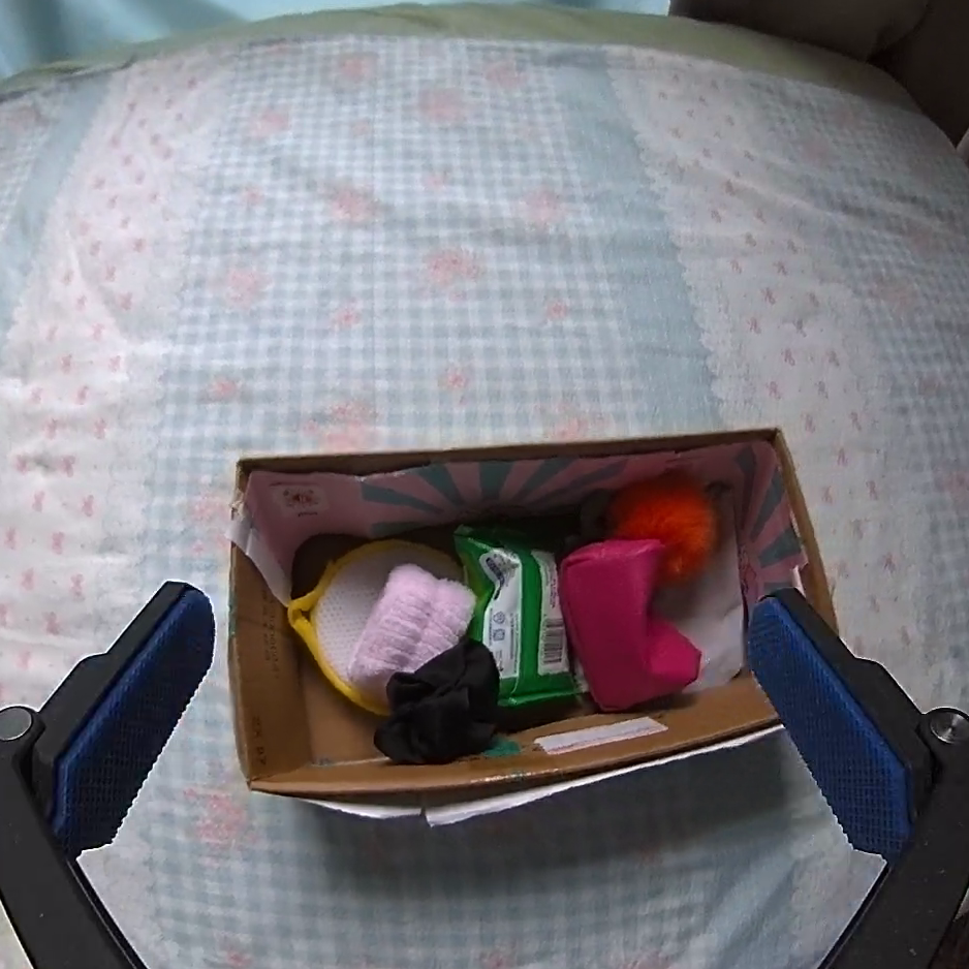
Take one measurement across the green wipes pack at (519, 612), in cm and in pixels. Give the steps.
Physical span ≈ 5.2 cm
Endpoints: (470, 621), (558, 605)
Span in the image = sqrt((558 - 470)^2 + (621 - 605)^2) = 89 px
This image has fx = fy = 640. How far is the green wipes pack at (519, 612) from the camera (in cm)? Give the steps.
Distance = focal length * physical span / span in the image = 640 * 5.2 / 89 = 37.4 cm
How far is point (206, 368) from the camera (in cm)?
45.7
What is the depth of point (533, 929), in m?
0.293
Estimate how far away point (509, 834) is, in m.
0.324
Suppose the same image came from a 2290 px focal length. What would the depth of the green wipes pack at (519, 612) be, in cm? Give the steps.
Distance = focal length * physical span / span in the image = 2290 * 5.2 / 89 = 133.8 cm
